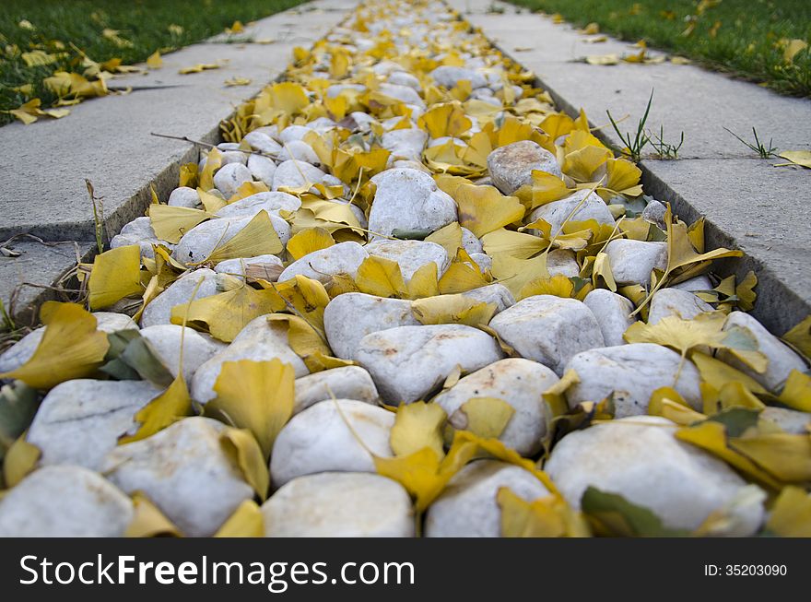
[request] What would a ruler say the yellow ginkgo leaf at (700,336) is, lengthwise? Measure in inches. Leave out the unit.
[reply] 2.8
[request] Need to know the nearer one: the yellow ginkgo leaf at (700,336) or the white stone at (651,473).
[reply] white stone
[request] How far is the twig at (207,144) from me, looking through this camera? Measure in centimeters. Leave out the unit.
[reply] 91.1
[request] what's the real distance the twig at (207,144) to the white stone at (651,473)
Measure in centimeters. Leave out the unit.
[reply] 56.7
